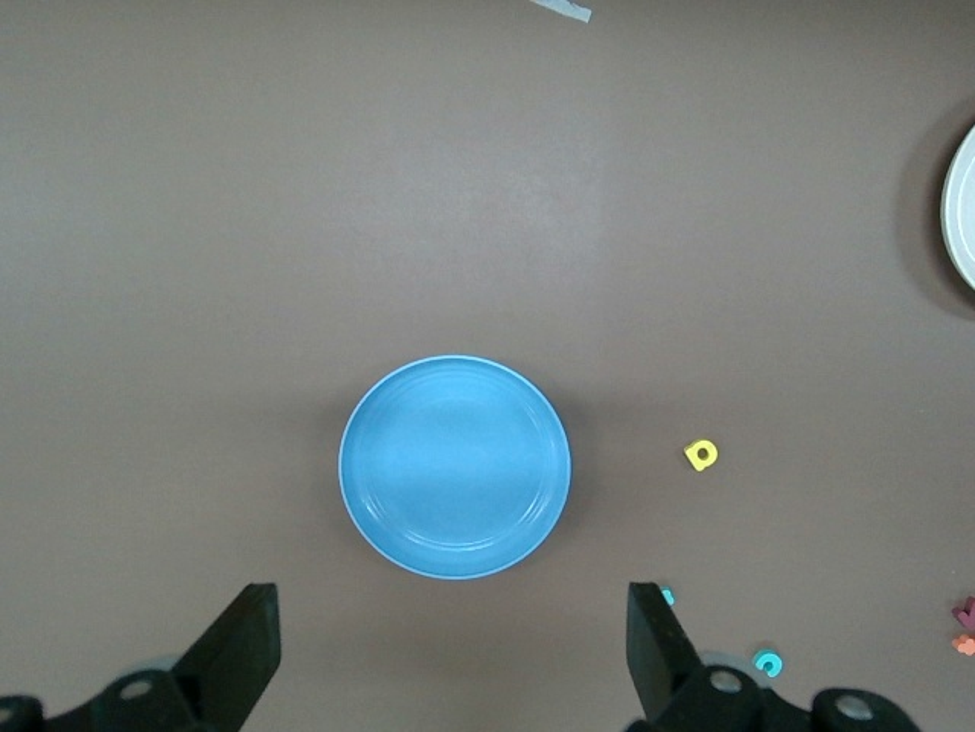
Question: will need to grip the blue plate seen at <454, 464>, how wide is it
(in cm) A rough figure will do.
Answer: 20

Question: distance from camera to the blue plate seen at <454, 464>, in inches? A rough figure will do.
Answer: 21

